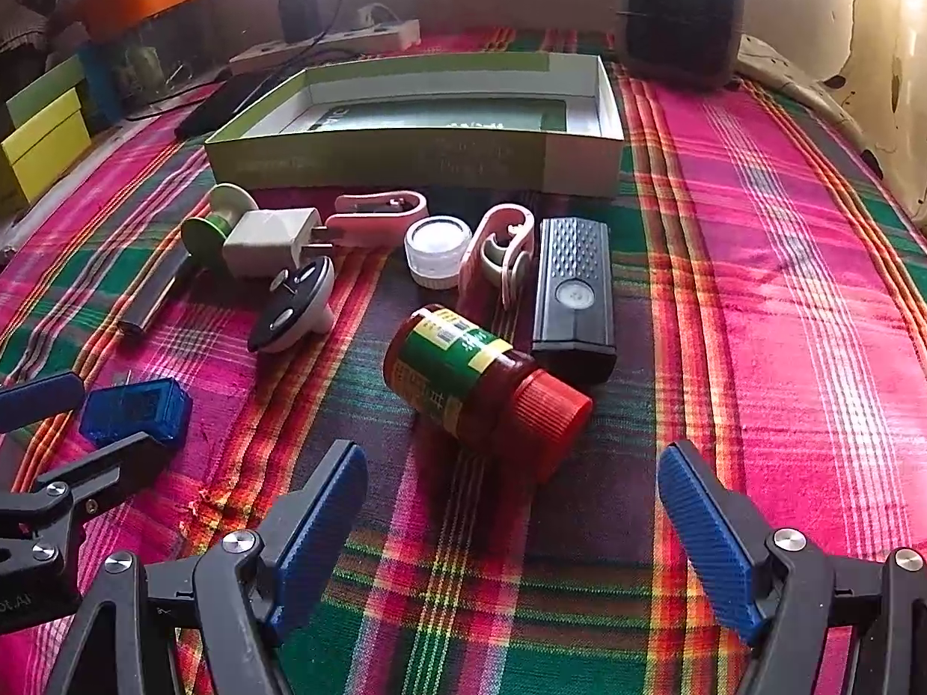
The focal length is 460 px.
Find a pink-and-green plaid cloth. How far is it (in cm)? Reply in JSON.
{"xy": [501, 634], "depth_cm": 10.1}
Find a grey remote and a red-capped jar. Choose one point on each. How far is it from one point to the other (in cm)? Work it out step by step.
Grey remote: at (571, 322), depth ≈ 14.6 cm
Red-capped jar: at (451, 369), depth ≈ 12.2 cm
Gap in the image plane ≈ 3.8 cm
Depth gap = 14.6 − 12.2 = 2.4 cm
Total distance = √(gap in the image plane² + depth gap²) = √(3.8² + 2.4²) = 4.5 cm
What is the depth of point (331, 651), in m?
0.095
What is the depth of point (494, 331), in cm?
17.0
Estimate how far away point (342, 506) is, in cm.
9.5
